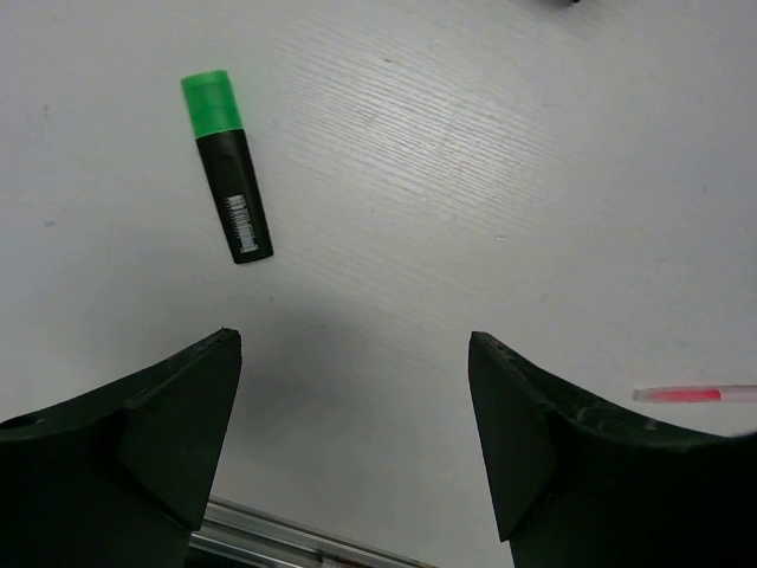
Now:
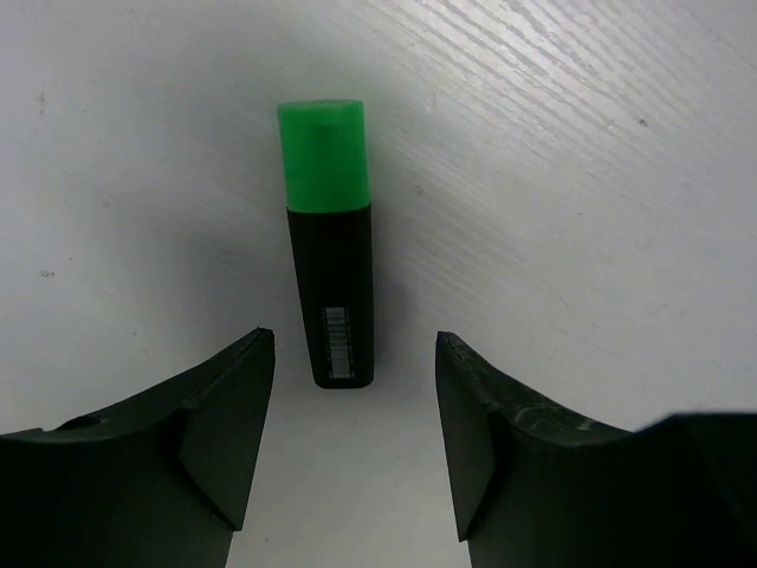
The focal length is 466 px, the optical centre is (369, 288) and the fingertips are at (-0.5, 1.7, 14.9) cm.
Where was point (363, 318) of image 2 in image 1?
[255, 200]
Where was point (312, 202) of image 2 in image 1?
[209, 128]
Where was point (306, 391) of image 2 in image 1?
[227, 267]
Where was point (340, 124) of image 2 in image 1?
[216, 81]
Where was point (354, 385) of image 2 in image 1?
[260, 256]
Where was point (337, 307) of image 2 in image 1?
[236, 195]
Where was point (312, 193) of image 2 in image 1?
[208, 123]
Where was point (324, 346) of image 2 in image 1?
[233, 227]
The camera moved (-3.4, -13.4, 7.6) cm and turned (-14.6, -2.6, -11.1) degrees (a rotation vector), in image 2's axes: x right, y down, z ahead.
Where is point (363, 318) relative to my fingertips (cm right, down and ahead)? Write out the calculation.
Same point in image 1: (255, 200)
Lens distortion: small
With the camera's turn undone = (255, 200) rotated by (14.6, 2.6, 11.1) degrees = (300, 49)
Disparity in y = 49 - 318 = -269 px
Pixels from centre = 49 - 288 = -239 px
Depth = (focal length * move down - pixels from centre * move ahead) / disparity = (466 * (-13.4) - (-239) * 7.6) / (-269) = (-6244.4 - (-1816.4)) / (-269) = -4428 / (-269) = 16.5 cm
Right of the camera = (x - centre x) * depth / focal length = (363 - 369) * 16.5 / 466 = -0.2 cm
Down from the camera = (y - centre y) * depth / focal length = (318 - 288) * 16.5 / 466 = 1.1 cm
From the fingertips = (right, down, depth) - fingertips = (-0.2, 1.1, 16.5) - (-0.5, 1.7, 14.9) = (0.3, -0.6, 1.6) cm
Would closing now pinch that exact spot? maybe
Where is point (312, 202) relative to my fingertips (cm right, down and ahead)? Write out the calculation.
Same point in image 1: (209, 128)
Lens distortion: small
With the camera's turn undone = (209, 128) rotated by (14.6, 2.6, 11.1) degrees = (262, -48)
Disparity in y = -48 - 202 = -250 px
Pixels from centre = -48 - 288 = -336 px
Depth = (focal length * move down - pixels from centre * move ahead) / disparity = (466 * (-13.4) - (-336) * 7.6) / (-250) = (-6244.4 - (-2553.6)) / (-250) = -3690.8 / (-250) = 14.8 cm
Right of the camera = (x - centre x) * depth / focal length = (312 - 369) * 14.8 / 466 = -1.8 cm
Down from the camera = (y - centre y) * depth / focal length = (202 - 288) * 14.8 / 466 = -2.7 cm
From the fingertips = (right, down, depth) - fingertips = (-1.8, -2.7, 14.8) - (-0.5, 1.7, 14.9) = (-1.3, -4.4, -0.1) cm
Would closing now pinch that exact spot? no
